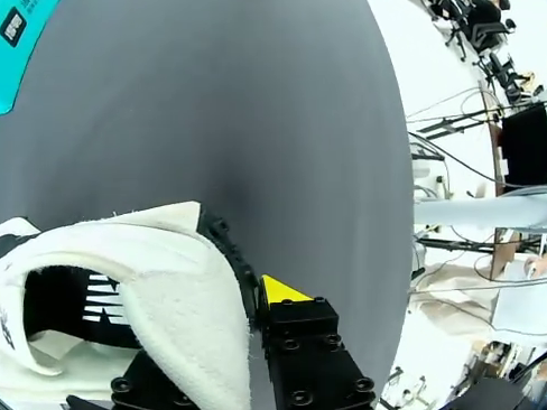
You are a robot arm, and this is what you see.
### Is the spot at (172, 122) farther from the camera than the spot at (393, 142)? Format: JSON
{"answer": false}

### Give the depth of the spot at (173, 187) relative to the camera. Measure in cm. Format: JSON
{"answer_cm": 25.7}

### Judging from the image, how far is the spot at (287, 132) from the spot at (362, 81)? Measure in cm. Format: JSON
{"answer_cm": 18.0}

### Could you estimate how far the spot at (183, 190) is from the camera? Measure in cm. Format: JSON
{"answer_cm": 26.0}

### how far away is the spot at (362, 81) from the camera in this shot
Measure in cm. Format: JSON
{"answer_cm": 34.0}

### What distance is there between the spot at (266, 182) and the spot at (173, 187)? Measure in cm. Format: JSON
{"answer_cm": 11.2}

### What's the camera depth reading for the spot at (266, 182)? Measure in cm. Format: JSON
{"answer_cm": 29.0}

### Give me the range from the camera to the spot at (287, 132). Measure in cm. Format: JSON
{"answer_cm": 29.8}

